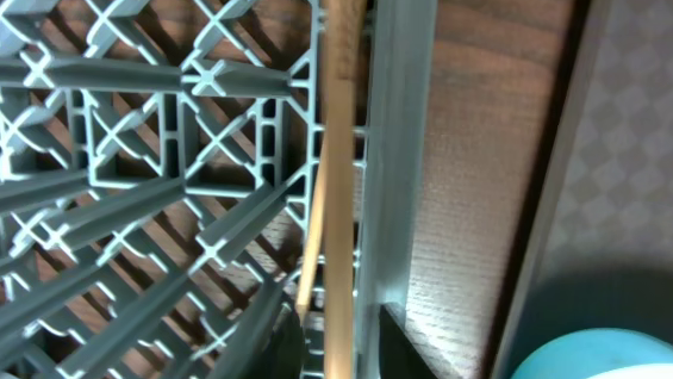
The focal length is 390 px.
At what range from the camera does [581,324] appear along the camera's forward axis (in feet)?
0.67

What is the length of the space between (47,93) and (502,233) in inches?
9.77

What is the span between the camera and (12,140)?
0.657ft

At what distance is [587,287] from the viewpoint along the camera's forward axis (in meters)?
0.20

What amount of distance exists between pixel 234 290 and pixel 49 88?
0.14m

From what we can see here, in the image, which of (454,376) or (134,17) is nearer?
(134,17)

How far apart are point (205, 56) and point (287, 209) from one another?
84 mm

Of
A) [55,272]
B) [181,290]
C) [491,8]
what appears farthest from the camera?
[55,272]

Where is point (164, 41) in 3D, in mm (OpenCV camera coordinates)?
(-86, -74, 191)

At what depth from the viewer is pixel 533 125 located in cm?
18.7

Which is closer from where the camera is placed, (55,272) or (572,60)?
(572,60)

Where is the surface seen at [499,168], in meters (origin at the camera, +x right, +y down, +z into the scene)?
(0.081, -0.010, 0.193)

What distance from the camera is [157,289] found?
19.5 centimetres

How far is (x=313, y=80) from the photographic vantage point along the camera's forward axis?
180mm

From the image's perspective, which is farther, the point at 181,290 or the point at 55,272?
the point at 55,272

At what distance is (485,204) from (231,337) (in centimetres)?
14.2

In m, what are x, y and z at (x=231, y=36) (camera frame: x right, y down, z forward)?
(-0.049, -0.071, 0.178)

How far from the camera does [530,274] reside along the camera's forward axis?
0.658 feet

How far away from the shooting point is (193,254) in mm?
216

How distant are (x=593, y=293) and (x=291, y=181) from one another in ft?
0.54

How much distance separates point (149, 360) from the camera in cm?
23.3

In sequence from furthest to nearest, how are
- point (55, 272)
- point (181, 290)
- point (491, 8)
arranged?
point (55, 272), point (181, 290), point (491, 8)

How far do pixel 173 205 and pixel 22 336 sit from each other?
0.13 m
